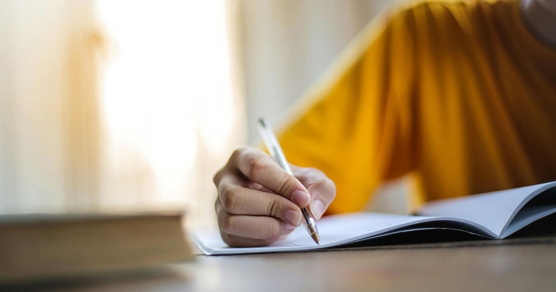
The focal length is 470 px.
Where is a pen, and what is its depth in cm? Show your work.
Position in the image: (286, 167)
Endpoints: (260, 119), (319, 243)
Apparent span = √((319 - 260)² + (243 - 119)²) = 137 px
Actual span ≈ 12.5 cm
Distance = focal length × actual span / apparent span = 470 × 12.5 / 137 = 42.9 cm
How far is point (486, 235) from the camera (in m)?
0.31
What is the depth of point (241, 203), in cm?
36.2
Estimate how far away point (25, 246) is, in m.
0.21
